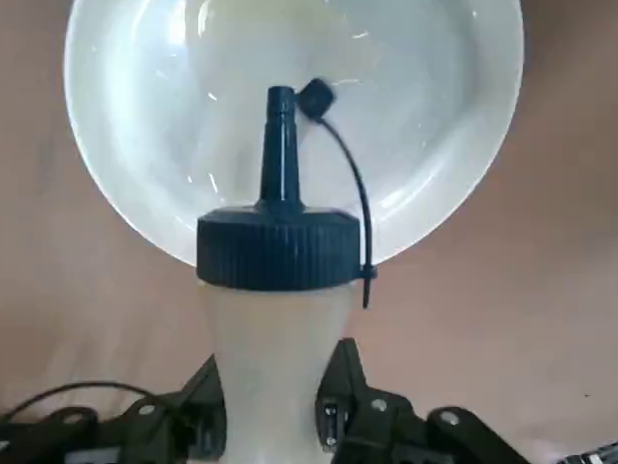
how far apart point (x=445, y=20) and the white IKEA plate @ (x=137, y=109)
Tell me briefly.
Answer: roughly 12.9 cm
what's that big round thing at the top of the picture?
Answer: a shiny white dish
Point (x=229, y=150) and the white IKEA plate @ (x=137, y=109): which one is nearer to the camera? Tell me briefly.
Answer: The white IKEA plate @ (x=137, y=109), by the look of it.
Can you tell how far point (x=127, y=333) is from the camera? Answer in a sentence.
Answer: I'd estimate 26.8 cm.
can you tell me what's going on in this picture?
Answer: a black gripper is holding a squeeze bottle with a dark blue cap, with a white dish behind it on a brownish surface.
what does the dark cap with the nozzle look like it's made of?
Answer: it looks like it's made of plastic.
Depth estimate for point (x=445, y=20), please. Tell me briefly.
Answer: 15.3 cm.
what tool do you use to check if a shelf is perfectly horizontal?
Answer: a spirit level
